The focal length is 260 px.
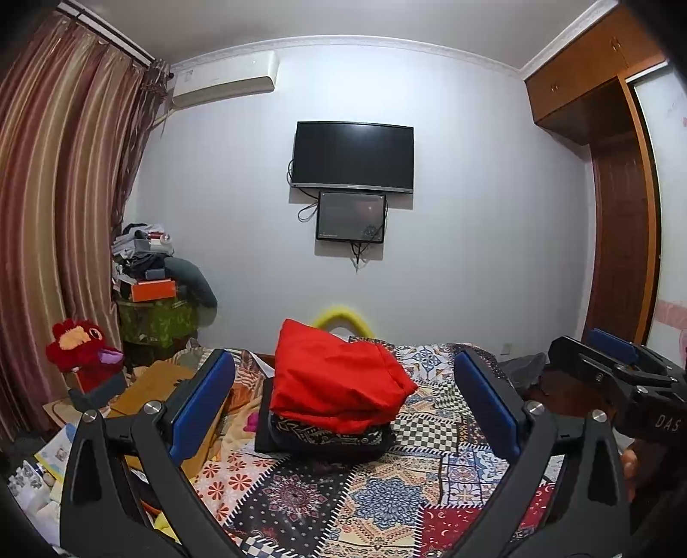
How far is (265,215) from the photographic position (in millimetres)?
1541

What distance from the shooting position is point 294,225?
1.552 metres

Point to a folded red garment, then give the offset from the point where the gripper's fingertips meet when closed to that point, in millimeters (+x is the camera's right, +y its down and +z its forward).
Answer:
[338, 378], offset (-8, 131, 278)

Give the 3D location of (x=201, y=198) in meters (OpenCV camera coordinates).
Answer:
(-0.952, -0.516, 1.519)

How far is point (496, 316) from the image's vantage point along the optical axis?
5.338ft

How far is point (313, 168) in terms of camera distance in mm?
1440

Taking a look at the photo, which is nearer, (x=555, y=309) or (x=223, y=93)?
(x=223, y=93)

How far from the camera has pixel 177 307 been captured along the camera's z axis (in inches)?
52.74

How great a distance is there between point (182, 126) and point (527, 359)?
9.792ft

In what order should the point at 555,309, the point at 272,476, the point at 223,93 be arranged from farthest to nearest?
the point at 555,309, the point at 223,93, the point at 272,476

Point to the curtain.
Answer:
(56, 214)

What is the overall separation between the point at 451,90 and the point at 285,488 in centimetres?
214.5

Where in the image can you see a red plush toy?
(81, 348)

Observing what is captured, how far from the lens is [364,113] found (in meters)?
1.446

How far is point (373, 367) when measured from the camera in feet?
1.562

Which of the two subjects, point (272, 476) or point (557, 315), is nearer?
point (272, 476)

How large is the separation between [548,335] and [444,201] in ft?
4.665

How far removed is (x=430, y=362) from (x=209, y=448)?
71.4 centimetres

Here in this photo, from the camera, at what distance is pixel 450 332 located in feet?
5.395

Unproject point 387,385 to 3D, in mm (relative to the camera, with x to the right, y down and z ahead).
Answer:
(76, 188, 426)
